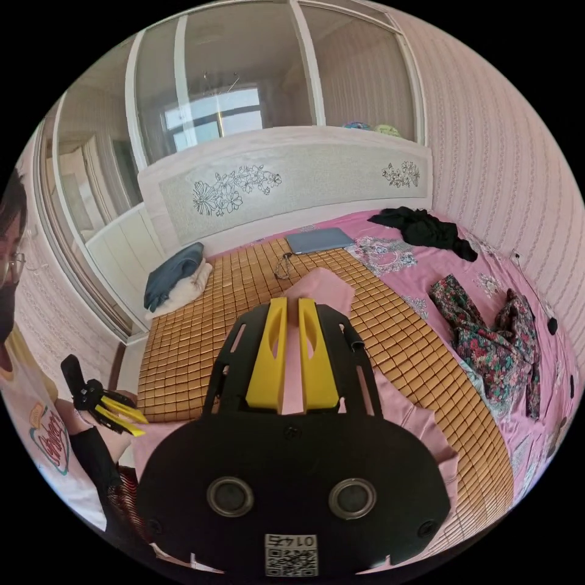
point 188,286/point 263,156 farther from lens: point 263,156
closest between point 172,315 and point 171,218: point 172,315
distance from camera to point 178,349: 45.9 centimeters
Euclidean distance point 160,220 to point 188,286: 46.6 centimeters
d(point 263,156, point 178,349): 87.7 centimeters
point 192,233 depth (from camera): 76.0 centimeters
distance point 172,315 to point 192,233: 43.9 centimeters
